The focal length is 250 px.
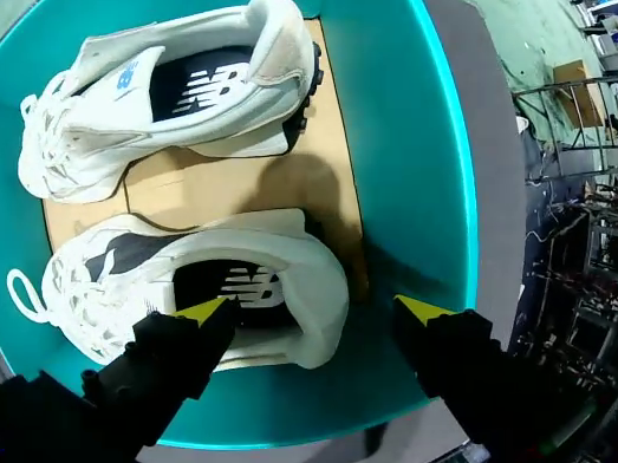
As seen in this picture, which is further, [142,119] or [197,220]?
[197,220]

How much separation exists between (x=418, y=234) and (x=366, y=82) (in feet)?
0.333

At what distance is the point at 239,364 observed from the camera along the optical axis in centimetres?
12.6

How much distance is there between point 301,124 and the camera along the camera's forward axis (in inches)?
7.26

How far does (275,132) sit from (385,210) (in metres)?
0.095

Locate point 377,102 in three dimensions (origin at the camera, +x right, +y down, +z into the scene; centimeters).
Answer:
(4.2, -7.8, 13.4)

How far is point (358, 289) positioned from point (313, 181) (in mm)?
110

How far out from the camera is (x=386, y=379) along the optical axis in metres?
0.129

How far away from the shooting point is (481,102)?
0.227m

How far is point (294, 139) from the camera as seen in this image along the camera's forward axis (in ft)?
0.628

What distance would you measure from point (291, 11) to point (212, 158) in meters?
0.143

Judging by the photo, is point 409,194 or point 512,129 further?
point 512,129

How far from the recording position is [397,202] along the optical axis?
0.478 ft

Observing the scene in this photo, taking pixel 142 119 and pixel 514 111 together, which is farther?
pixel 514 111

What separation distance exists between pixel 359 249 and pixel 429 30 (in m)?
0.184

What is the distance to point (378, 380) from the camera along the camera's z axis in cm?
13.0

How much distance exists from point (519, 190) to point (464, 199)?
0.972 ft

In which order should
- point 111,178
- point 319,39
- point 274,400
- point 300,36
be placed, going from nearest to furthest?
point 300,36
point 274,400
point 111,178
point 319,39

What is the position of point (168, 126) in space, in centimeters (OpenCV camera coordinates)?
(-6.9, -4.9, 10.0)

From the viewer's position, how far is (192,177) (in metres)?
0.193

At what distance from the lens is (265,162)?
0.200 metres

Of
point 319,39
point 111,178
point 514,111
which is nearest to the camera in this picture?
point 111,178

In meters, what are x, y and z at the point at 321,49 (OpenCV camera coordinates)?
(0.012, -0.168, 0.187)
